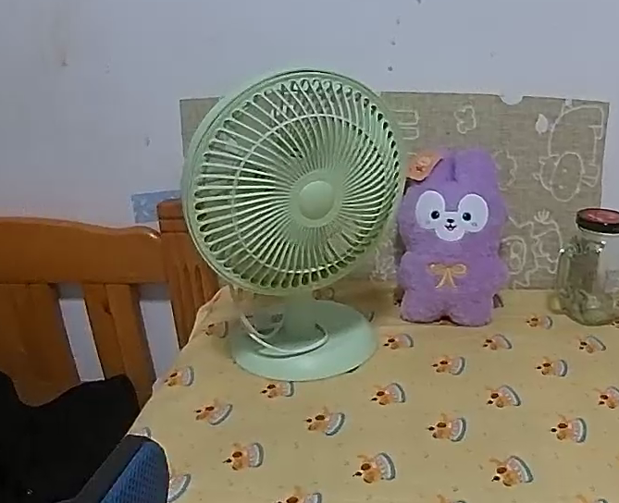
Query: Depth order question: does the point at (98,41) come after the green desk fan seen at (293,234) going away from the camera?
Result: Yes
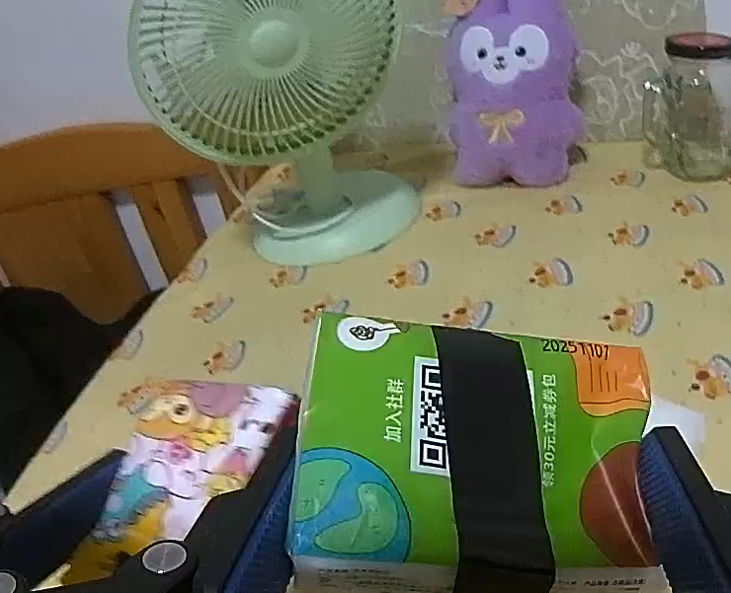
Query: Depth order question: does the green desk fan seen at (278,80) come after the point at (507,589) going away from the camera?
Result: Yes
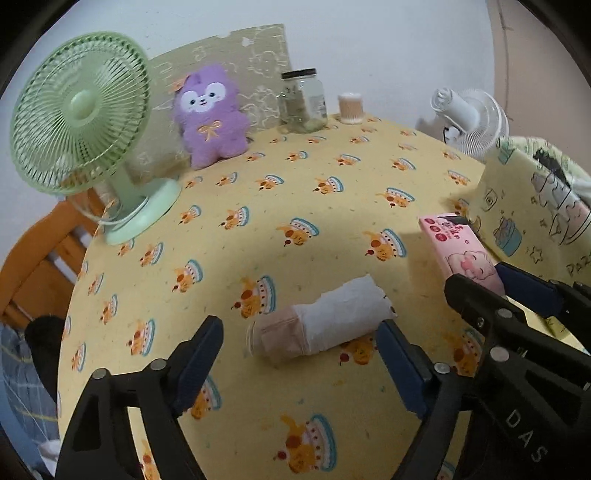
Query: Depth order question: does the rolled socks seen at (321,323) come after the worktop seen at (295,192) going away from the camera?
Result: No
